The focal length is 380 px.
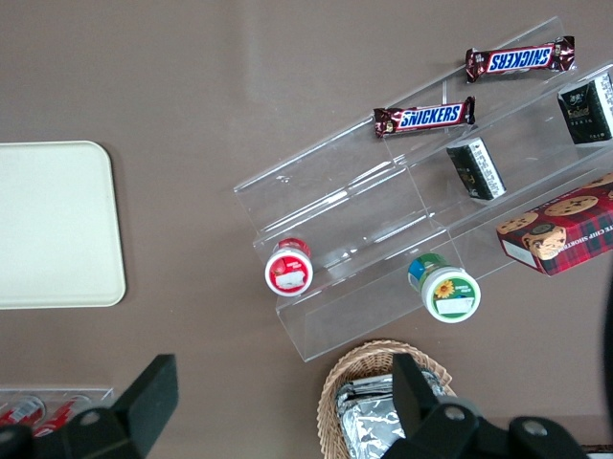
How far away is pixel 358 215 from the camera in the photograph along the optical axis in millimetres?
575

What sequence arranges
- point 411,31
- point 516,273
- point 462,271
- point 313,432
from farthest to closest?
point 313,432, point 516,273, point 411,31, point 462,271

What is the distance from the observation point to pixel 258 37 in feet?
1.738

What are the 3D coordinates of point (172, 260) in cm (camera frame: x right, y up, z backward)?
(-21.6, -5.3, -58.8)

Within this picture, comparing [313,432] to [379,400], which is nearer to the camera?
[379,400]

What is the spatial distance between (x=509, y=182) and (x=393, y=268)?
0.211 meters

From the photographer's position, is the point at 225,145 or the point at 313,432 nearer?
the point at 225,145

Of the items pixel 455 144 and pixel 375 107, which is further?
pixel 375 107

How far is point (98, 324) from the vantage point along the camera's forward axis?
2.010ft

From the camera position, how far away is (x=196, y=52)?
53.3 centimetres

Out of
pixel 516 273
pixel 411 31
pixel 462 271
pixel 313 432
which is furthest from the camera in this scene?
pixel 313 432

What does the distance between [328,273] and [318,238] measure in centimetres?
5.6

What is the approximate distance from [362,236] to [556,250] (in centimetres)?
27.2

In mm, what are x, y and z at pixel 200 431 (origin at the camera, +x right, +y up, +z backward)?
(-188, -346, -644)

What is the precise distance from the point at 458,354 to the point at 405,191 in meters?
0.281

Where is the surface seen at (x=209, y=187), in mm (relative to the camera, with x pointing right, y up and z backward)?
(-154, 58, -566)

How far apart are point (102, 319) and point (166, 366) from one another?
1.864ft

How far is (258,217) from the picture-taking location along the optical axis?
22.55 inches

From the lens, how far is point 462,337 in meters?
0.610

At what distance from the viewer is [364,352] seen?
589 millimetres

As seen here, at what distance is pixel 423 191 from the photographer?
1.868ft

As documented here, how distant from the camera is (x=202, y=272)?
0.591 metres

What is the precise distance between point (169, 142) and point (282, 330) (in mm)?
336
